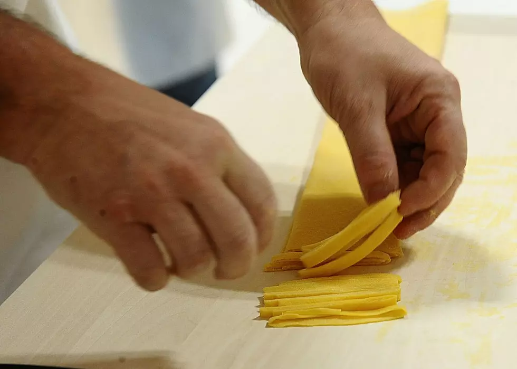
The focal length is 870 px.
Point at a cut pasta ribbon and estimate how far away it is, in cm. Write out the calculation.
Pixel: (333, 301)
Edge pixels: (259, 309), (399, 295)
Span in the image = √((399 − 259)² + (309 − 295)²) = 141 px
True span ≈ 9.2 cm
Distance = focal length × true span / span in the image = 870 × 9.2 / 141 = 56.8 cm
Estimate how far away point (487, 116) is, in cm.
74.6
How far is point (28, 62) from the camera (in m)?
0.49
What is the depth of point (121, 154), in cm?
46.3
